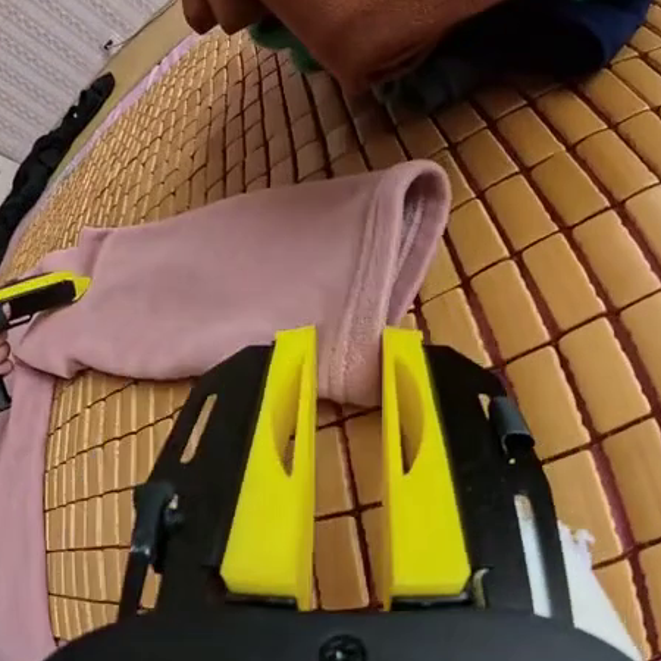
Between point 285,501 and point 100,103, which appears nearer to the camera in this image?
point 285,501

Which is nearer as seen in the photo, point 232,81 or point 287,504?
point 287,504

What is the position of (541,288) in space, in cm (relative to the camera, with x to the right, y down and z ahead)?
(7.9, -1.6, 14.1)

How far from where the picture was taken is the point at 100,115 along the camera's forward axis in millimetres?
790

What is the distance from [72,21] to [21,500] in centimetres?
156.5

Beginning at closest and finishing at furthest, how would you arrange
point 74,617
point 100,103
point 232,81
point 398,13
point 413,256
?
point 398,13 → point 413,256 → point 74,617 → point 232,81 → point 100,103

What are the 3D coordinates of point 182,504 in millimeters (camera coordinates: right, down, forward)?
(-28, 32, 70)

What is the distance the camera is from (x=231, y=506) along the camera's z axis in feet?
0.228

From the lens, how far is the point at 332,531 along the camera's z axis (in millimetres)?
154

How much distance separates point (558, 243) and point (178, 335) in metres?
0.206

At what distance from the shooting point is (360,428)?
16.4 cm

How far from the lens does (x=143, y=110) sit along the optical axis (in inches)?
22.02

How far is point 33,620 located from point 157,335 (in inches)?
11.88

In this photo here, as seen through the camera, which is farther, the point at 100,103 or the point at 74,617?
the point at 100,103

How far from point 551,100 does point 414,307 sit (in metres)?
0.125

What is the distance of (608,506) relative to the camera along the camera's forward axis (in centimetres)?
10.4

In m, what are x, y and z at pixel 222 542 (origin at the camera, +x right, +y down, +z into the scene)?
(-0.019, 0.036, 0.064)

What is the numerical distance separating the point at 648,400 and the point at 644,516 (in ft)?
0.121

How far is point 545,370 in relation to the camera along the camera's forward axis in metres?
0.131

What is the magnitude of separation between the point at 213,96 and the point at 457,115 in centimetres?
32.5

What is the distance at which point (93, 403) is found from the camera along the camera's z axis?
306mm

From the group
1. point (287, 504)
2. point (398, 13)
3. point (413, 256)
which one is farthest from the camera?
point (413, 256)

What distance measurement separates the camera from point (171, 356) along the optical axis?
0.768 ft
